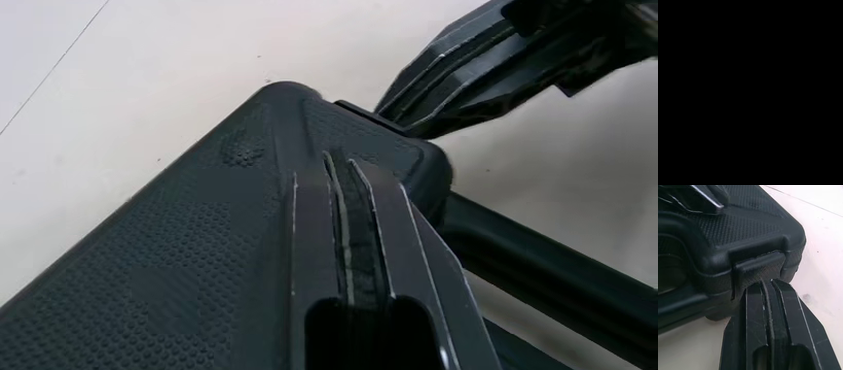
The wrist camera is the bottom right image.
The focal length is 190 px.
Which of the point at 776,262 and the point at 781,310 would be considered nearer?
the point at 781,310

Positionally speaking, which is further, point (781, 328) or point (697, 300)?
point (697, 300)

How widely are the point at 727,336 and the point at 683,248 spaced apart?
1.91 inches

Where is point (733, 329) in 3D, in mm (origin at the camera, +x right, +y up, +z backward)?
(-6, -18, -64)

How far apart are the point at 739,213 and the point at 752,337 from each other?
0.06 meters

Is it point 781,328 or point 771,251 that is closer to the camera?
point 781,328

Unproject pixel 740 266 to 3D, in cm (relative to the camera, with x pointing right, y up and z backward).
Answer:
(-0.4, 0.5, -8.6)

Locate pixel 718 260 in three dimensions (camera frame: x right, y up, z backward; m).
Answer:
(-0.014, 0.007, -0.082)

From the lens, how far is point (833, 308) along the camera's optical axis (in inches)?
4.89

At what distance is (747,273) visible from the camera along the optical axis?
87 mm

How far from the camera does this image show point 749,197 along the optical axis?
0.344 ft

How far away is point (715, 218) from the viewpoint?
0.09 m

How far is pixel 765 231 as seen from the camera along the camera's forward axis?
0.288 ft

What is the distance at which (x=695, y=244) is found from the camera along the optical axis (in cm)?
8.4

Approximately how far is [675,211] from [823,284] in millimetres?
108

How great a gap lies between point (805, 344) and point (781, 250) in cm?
5.4

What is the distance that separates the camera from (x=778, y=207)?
10.4 cm

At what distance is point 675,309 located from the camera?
77mm

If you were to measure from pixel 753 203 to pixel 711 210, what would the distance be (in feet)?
0.08

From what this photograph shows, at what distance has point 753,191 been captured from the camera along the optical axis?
0.368ft

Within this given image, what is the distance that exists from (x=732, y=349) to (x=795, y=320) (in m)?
0.02
